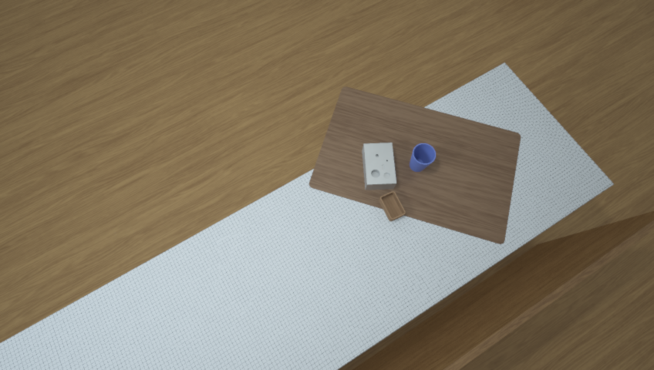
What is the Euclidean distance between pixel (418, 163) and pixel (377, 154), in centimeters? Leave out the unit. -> 13.1
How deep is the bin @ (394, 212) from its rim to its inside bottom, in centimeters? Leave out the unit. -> 2.7
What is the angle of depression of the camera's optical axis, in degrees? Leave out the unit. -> 72
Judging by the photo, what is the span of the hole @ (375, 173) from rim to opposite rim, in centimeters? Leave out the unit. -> 2.8
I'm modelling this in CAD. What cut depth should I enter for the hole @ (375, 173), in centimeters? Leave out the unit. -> 2.0
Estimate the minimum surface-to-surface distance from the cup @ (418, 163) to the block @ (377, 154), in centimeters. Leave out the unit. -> 5.6
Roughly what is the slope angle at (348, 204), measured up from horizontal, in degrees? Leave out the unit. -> 0
